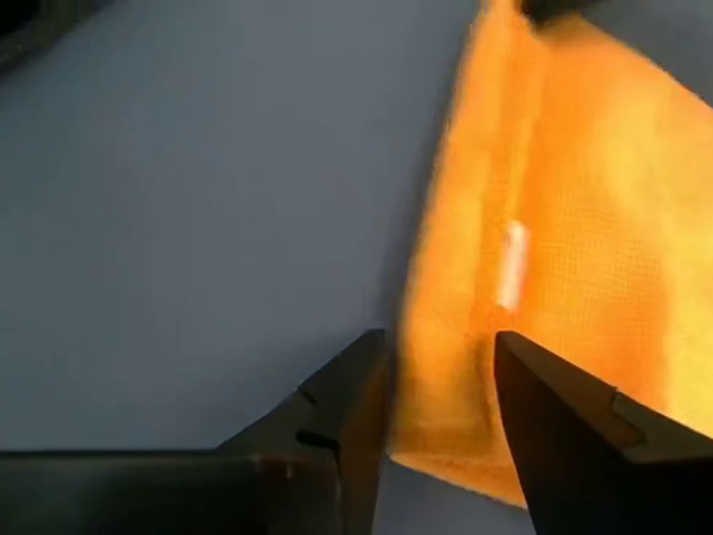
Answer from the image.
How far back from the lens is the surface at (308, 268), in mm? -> roughly 119 mm
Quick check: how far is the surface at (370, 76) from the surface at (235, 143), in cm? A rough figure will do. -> roughly 5 cm
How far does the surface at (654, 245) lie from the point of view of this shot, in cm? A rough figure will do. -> roughly 15 cm
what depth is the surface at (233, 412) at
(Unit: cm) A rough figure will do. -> roughly 10 cm
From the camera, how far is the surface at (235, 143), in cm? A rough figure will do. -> roughly 12 cm
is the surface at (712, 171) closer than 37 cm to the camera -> yes
